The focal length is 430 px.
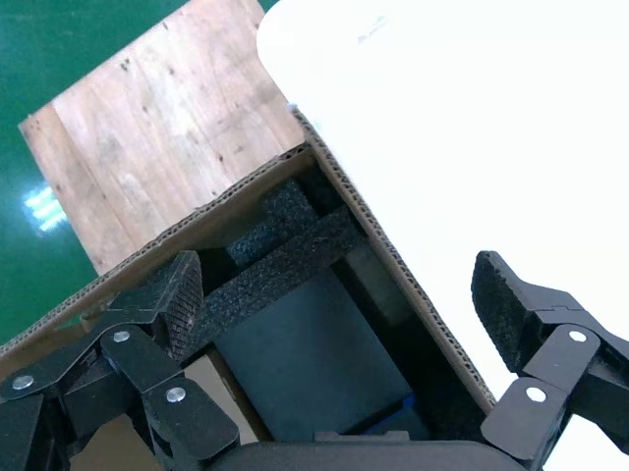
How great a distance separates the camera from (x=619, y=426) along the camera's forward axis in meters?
0.101

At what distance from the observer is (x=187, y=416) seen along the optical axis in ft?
0.265

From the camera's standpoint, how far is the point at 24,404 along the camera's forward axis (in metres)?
0.084

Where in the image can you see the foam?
[298,259]

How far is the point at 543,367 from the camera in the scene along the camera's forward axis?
9.4 cm

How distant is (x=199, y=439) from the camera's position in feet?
0.248
